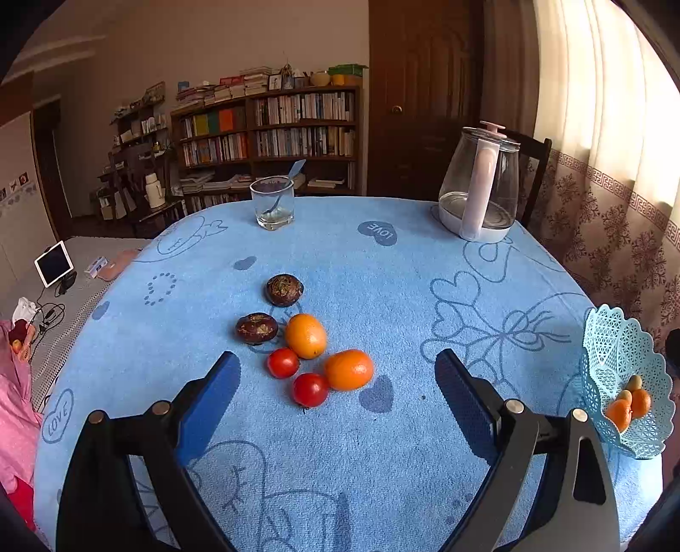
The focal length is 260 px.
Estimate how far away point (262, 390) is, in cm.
20.6
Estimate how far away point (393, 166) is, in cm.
181.9
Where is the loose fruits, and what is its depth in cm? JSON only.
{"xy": [306, 336], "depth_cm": 22.3}
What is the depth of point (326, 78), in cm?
134.9
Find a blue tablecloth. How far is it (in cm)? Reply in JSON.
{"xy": [383, 467], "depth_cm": 15.4}
